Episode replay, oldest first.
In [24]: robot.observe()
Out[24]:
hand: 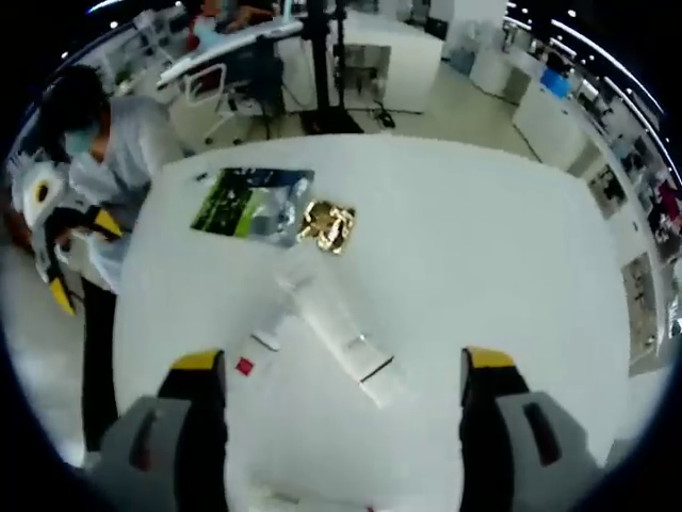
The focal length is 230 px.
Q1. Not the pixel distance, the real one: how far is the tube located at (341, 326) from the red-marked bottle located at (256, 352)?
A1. About 8.8 cm

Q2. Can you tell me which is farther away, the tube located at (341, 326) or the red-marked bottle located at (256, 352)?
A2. The tube

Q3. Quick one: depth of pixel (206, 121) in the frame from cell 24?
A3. About 158.9 cm

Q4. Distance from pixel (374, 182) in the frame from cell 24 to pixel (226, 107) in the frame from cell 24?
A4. About 182.0 cm

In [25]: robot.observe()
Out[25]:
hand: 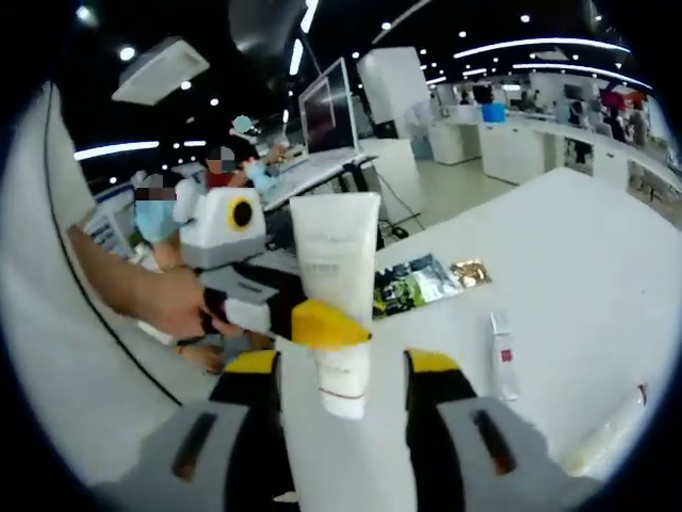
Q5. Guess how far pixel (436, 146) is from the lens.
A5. About 315.6 cm

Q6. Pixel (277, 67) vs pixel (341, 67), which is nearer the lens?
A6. Pixel (341, 67)

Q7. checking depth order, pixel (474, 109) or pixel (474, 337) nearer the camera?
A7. Pixel (474, 337)

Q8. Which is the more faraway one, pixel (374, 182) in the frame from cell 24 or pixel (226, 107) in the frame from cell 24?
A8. Pixel (226, 107) in the frame from cell 24

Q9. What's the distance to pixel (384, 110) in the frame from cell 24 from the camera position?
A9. About 153.7 cm

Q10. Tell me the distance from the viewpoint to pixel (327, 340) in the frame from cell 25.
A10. About 12.6 cm

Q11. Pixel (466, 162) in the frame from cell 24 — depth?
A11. About 32.5 cm

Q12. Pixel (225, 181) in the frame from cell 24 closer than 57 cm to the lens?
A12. Yes

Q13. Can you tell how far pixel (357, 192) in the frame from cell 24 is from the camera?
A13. About 28.7 cm

